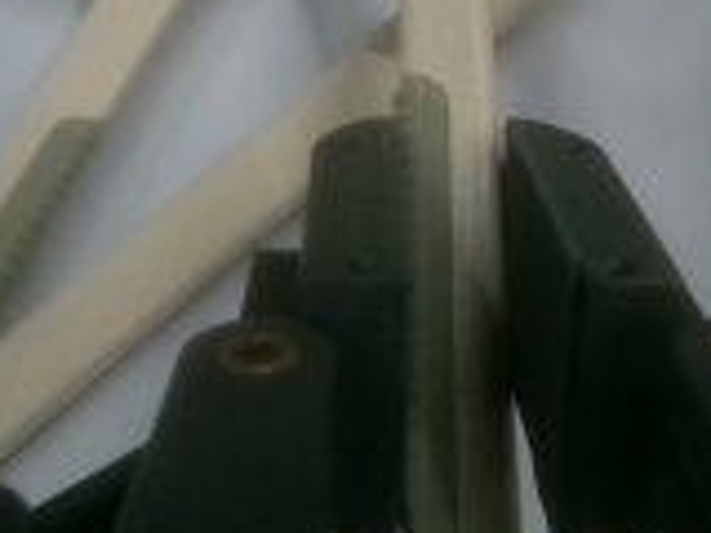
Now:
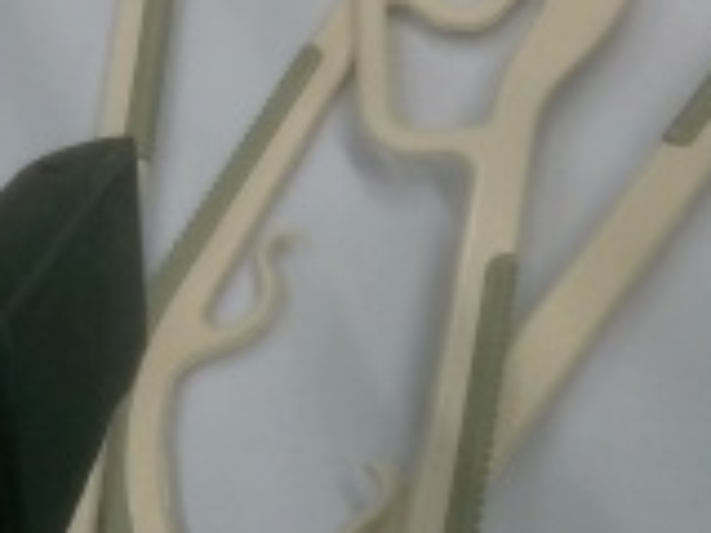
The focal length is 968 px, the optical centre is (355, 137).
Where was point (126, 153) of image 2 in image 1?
on the gripper
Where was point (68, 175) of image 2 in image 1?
on the gripper
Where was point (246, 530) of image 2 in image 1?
out of view
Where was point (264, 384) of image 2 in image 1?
out of view
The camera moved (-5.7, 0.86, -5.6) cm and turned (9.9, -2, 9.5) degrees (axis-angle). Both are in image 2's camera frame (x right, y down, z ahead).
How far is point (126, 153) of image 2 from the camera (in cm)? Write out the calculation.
Match in image 1: it moves with the camera, so can't triangulate
Depth by eye ≈ 9.8 cm
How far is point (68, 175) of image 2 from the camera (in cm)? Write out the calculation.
Match in image 1: it moves with the camera, so can't triangulate
Depth by eye ≈ 9.1 cm
